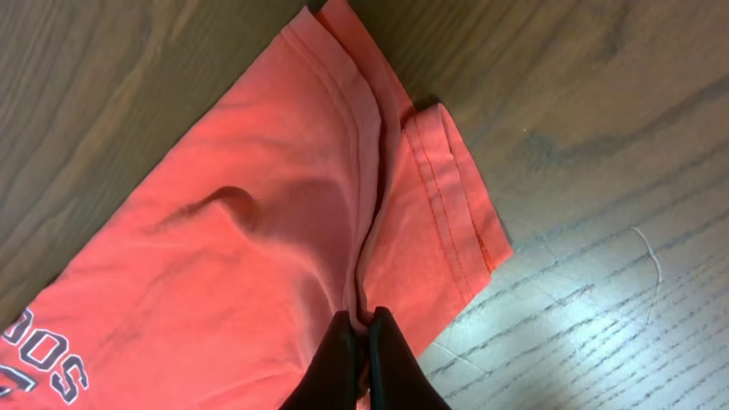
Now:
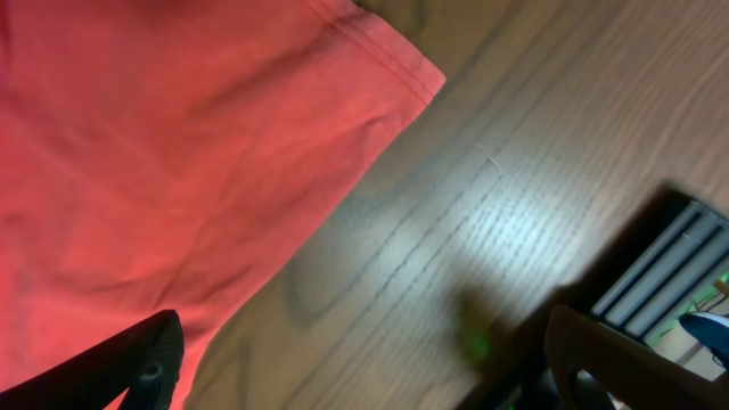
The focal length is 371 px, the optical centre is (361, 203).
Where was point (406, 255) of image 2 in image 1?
[488, 338]
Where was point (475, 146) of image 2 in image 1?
[635, 230]
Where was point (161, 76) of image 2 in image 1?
[279, 43]
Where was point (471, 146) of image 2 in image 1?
[628, 228]
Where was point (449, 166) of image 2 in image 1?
[587, 246]
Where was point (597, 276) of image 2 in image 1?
out of view
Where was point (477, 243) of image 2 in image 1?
[593, 359]
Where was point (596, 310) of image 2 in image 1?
out of view
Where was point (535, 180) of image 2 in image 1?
[715, 306]
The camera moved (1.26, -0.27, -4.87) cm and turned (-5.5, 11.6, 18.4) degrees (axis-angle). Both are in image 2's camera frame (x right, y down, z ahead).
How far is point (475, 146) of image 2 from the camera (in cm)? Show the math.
Match in image 1: (635, 230)
Lens distortion: small
With the camera's turn undone = (635, 230) rotated by (5.5, -11.6, -18.4) degrees = (525, 126)
Shift in x = 525 - 475 = 50 px
Pixels from centre = 525 - 361 = 164 px
Depth = (focal length * move right - pixels from centre * move ahead) / shift = (371 * 1.26 - 164 * (-4.87)) / 50 = (467.46 - (-798.68)) / 50 = 1266.14 / 50 = 25.3 cm
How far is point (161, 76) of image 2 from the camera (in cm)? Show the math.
Match in image 1: (279, 43)
Lens distortion: small
With the camera's turn undone = (279, 43) rotated by (5.5, -11.6, -18.4) degrees = (130, 36)
Shift in y = 36 - 76 = -40 px
Pixels from centre = 36 - 203 = -167 px
Depth = (focal length * move down - pixels from centre * move ahead) / shift = (371 * (-0.27) - (-167) * (-4.87)) / (-40) = (-100.17 - 813.29) / (-40) = -913.46 / (-40) = 22.8 cm
